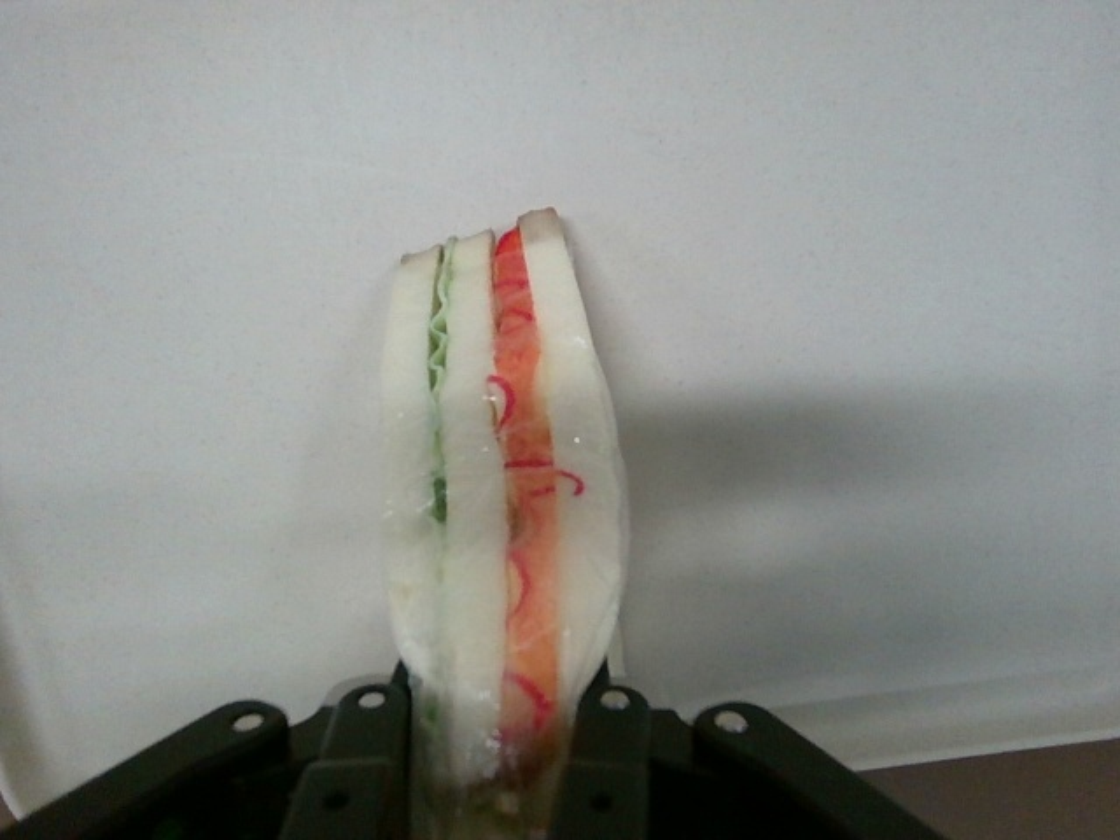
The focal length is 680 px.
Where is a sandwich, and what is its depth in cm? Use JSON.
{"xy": [499, 508], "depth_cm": 13.2}
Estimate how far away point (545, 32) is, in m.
0.184
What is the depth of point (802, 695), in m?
0.219
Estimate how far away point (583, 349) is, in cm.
14.6
